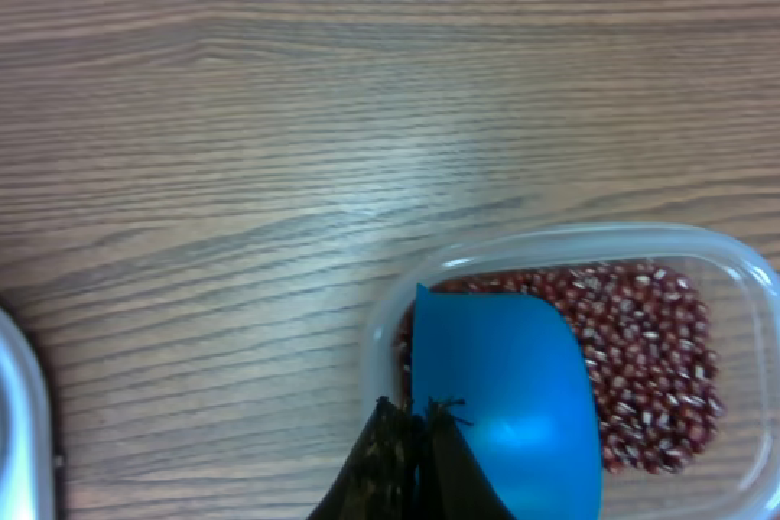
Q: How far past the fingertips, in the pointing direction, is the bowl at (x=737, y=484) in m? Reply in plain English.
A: Projected onto the approach axis, the distance from the fingertips to the bowl at (x=737, y=484) comes to 0.101 m.
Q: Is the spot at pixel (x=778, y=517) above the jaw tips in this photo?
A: No.
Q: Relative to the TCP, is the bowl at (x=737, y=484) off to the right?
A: Yes
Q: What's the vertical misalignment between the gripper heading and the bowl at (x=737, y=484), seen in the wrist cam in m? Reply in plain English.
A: Viewed through the wrist-mounted camera, the bowl at (x=737, y=484) is displaced vertically from the gripper's boresight by 0.137 m down.
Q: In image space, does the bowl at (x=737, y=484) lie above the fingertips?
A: No.
